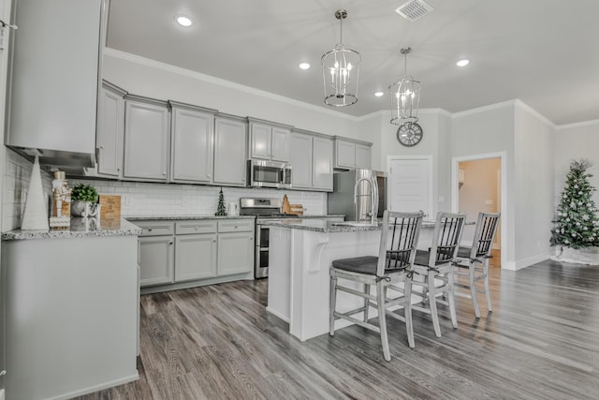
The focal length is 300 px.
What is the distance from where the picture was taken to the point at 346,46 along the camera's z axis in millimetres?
3623

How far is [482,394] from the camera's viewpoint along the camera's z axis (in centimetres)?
170

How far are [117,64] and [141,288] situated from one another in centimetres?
277

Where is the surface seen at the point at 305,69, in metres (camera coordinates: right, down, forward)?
(0.08, -1.81, 4.22)

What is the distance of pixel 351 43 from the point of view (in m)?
3.56

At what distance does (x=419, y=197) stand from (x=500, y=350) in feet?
12.7

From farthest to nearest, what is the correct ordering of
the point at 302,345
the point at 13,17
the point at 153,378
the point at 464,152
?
1. the point at 464,152
2. the point at 302,345
3. the point at 153,378
4. the point at 13,17

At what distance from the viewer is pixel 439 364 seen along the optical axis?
6.60 feet

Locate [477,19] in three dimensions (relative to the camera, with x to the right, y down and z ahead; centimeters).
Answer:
(180, -183, 306)

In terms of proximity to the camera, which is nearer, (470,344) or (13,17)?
(13,17)

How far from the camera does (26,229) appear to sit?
1.63 metres

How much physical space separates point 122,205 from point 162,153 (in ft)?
2.71

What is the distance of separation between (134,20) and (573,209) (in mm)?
8056

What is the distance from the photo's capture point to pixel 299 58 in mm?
3918

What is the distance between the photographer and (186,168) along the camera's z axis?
156 inches

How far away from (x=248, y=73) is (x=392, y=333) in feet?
12.3

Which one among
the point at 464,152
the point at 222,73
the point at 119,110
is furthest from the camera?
the point at 464,152

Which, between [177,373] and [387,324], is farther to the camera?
[387,324]

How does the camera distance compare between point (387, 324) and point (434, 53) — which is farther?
point (434, 53)

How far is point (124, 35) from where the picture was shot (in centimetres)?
340

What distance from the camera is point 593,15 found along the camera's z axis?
9.80 feet

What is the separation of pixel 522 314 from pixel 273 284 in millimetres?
2475

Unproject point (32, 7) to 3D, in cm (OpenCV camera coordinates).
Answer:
(-134, -97, 152)
